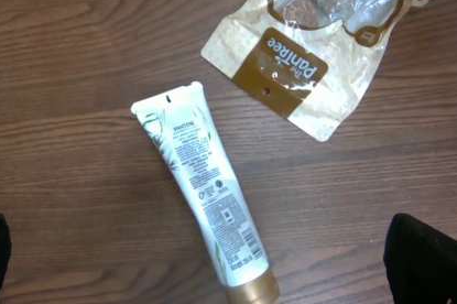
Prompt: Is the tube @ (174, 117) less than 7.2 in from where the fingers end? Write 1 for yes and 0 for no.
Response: 0

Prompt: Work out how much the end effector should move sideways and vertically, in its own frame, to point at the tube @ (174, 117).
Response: left by 0.7 in and down by 3.5 in

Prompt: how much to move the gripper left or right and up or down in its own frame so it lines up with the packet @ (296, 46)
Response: right by 4.0 in and down by 1.2 in

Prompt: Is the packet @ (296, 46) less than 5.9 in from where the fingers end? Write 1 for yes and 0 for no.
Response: 0

